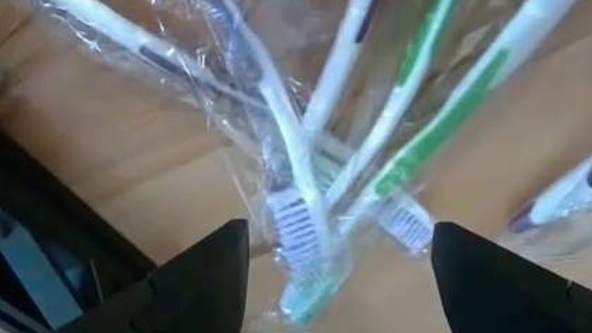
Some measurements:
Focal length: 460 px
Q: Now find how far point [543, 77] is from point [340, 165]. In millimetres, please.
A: About 69 millimetres.
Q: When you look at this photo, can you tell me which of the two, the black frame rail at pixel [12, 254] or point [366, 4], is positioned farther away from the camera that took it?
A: Looks like the black frame rail at pixel [12, 254].
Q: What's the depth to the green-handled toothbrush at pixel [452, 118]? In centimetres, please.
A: About 13.8 centimetres.
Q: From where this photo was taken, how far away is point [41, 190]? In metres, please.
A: 0.166 metres.
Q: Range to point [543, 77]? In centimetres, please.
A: Depth: 14.3 centimetres.
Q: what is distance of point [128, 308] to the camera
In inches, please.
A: That's 2.5 inches.
